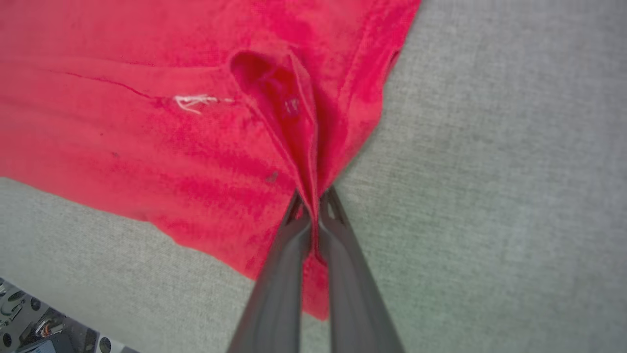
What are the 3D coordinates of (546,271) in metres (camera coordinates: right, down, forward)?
(0.096, 0.039, 0.092)

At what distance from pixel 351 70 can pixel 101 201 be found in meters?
0.14

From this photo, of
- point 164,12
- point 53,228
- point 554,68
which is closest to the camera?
point 554,68

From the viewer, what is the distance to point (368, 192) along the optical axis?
0.10 meters

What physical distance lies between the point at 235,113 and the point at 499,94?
11.2 cm

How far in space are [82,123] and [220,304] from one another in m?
0.12

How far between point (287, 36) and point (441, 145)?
0.266ft

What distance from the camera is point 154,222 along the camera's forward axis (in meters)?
0.12

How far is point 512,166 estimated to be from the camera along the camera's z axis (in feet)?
0.30

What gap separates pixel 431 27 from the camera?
0.10 meters

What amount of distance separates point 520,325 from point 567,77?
103 millimetres

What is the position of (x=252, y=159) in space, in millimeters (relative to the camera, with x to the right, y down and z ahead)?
(-27, -7, 108)

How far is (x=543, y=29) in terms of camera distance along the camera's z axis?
0.302 ft

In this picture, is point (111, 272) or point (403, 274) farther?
point (111, 272)

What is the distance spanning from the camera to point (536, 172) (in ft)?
0.30

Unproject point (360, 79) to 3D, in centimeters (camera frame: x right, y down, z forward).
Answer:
(2.0, -3.9, 9.9)

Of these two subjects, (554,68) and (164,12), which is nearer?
(554,68)

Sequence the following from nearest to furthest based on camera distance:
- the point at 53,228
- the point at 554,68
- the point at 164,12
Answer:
the point at 554,68
the point at 164,12
the point at 53,228

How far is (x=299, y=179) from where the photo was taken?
3.78 inches

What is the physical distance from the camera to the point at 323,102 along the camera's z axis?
0.333 ft

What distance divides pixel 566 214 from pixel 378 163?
77 mm

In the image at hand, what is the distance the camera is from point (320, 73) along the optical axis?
0.10 m
